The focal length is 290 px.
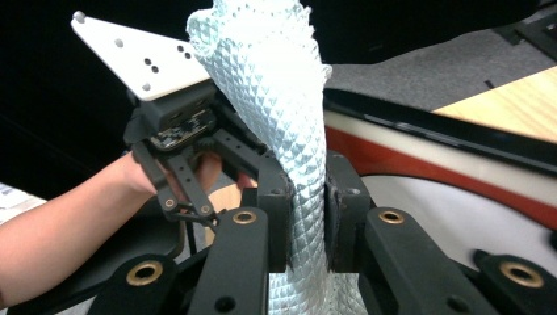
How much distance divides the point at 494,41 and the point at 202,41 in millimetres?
1587

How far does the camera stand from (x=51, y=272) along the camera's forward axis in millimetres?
311

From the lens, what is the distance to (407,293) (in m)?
0.050

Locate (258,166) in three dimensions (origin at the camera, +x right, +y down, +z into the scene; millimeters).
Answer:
(-14, 6, 201)

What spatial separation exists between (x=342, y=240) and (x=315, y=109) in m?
0.037

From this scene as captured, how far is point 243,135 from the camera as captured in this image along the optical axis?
0.701ft

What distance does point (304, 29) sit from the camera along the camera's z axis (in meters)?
0.080

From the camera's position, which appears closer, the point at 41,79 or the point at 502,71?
the point at 41,79

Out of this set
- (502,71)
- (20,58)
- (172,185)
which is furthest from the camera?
(502,71)

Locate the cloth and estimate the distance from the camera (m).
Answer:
(276,79), 0.077 m

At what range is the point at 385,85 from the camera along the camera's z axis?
1292 millimetres

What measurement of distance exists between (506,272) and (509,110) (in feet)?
1.400

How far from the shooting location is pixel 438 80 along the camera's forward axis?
122.4cm

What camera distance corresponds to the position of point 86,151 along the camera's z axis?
1.158m

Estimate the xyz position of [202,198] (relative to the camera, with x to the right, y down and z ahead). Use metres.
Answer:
(-0.048, 0.026, 0.182)

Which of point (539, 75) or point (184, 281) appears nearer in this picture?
point (184, 281)

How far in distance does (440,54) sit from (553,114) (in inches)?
43.35

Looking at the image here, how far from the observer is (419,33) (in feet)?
3.592
